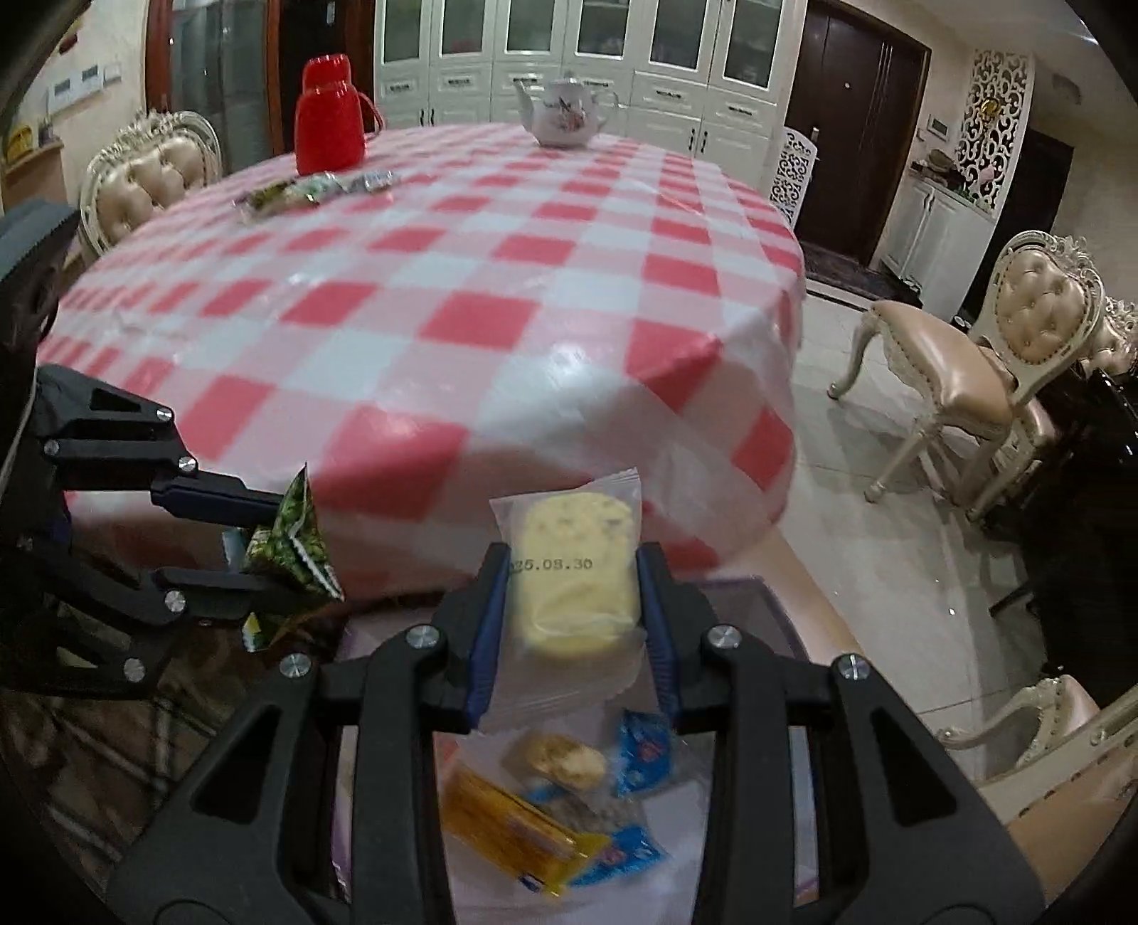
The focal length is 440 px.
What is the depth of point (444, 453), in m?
0.168
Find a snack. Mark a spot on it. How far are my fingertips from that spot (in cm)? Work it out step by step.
Where the fingertips would meet: pixel (578, 564), depth ≈ 12.9 cm
Snack: pixel (575, 595), depth ≈ 9.5 cm
Ahead = object depth − fingertip depth = 9.5 − 12.9 = -3.4 cm
Right of the fingertips ≈ -0.1 cm
Down from the fingertips ≈ -0.2 cm
Total distance = √(ahead² + right² + down²) = √((-3.4)² + (-0.1)² + (-0.2)²) = 3.4 cm
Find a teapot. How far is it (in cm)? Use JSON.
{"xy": [567, 117], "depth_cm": 62.2}
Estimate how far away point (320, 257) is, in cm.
29.6
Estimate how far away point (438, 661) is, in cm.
7.2
